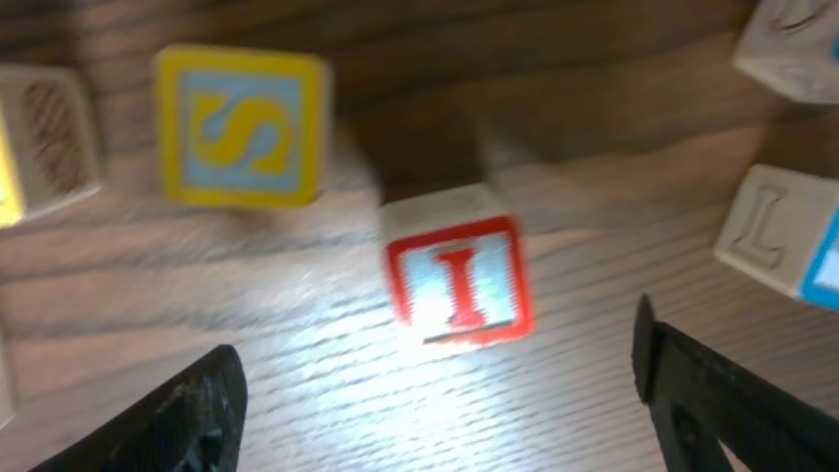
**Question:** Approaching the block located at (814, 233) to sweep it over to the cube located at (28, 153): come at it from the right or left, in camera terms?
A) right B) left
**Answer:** A

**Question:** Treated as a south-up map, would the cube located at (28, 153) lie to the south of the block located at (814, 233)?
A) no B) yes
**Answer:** B

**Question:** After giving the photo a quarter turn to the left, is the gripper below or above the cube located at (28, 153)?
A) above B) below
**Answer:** A

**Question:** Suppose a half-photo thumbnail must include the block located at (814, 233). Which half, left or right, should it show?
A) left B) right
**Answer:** B

